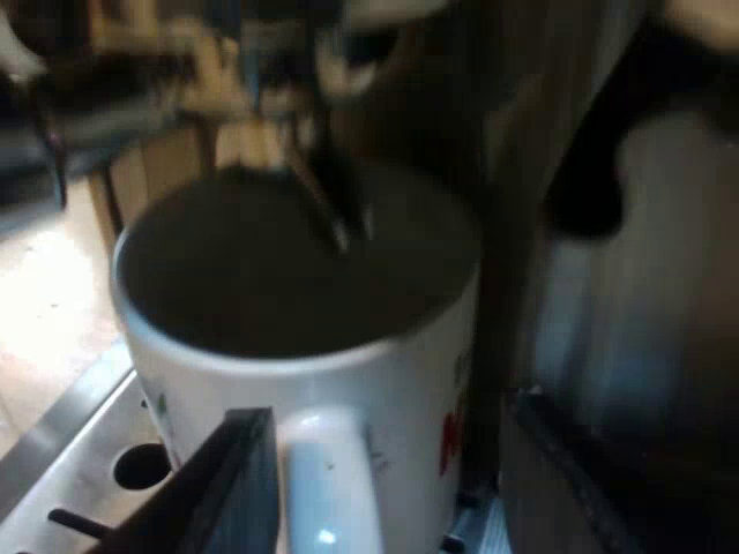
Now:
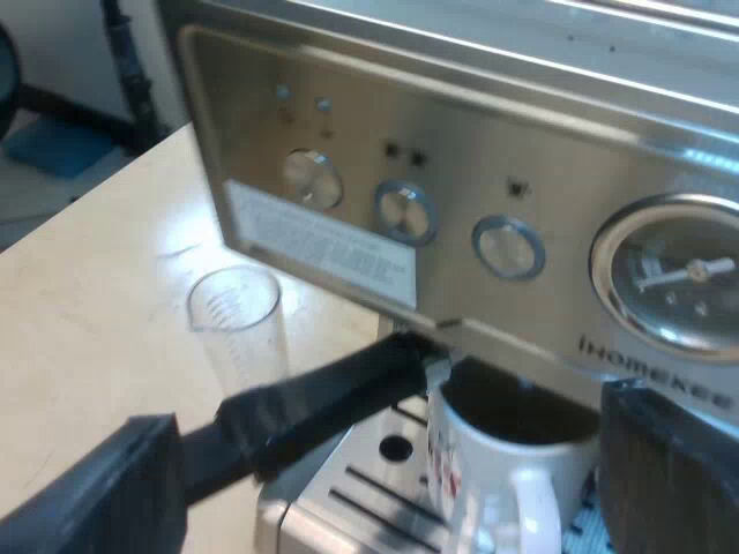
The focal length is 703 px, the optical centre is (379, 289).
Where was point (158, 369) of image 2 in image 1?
out of view
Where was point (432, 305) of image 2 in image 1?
out of view
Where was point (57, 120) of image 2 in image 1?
out of view
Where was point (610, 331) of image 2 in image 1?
out of view
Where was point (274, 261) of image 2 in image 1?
out of view
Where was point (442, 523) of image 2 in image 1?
out of view
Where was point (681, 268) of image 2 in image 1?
out of view
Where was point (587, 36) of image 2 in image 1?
out of view
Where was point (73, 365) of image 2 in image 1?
out of view
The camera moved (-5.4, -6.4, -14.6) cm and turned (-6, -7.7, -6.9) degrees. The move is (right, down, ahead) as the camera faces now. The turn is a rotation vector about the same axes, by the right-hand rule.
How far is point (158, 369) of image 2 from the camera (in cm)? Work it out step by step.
In image 1: out of view, so can't triangulate
Depth by eye ≈ 50.5 cm
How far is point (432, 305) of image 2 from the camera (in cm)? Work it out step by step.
In image 1: out of view, so can't triangulate
Depth by eye ≈ 21.5 cm
